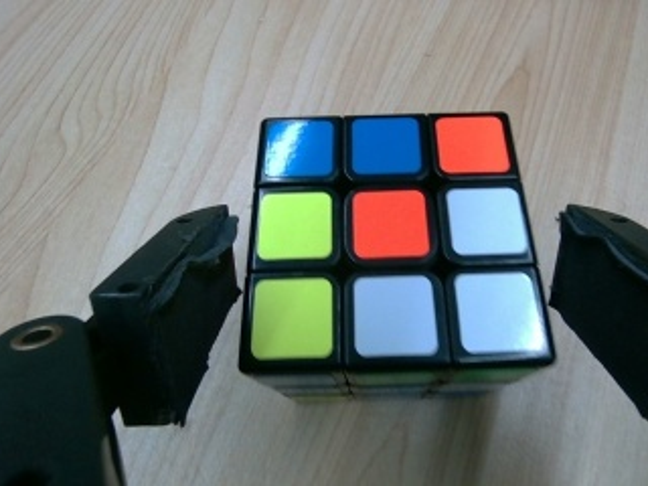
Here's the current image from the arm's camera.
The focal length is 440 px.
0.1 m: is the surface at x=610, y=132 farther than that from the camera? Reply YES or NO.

YES.

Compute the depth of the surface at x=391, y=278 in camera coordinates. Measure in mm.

77 mm.

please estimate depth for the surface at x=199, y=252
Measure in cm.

8.1 cm.

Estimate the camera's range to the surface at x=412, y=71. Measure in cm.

17.4 cm.

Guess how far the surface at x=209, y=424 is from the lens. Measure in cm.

12.7 cm.

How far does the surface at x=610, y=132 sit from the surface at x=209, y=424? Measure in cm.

16.8 cm.

